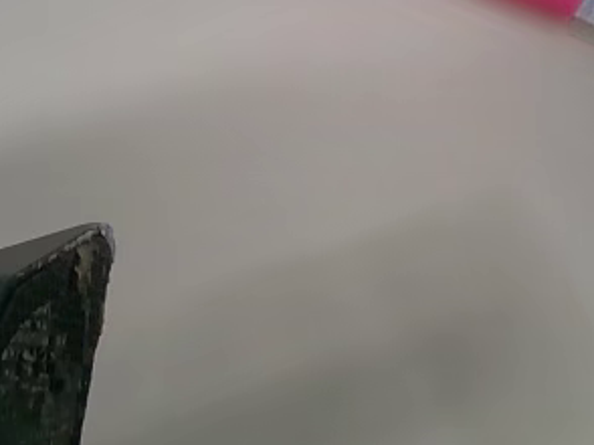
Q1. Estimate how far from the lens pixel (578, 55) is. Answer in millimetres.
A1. Approx. 194 millimeters.

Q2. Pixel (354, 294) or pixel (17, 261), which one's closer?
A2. Pixel (17, 261).

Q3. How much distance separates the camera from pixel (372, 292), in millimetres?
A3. Approx. 141 millimeters.

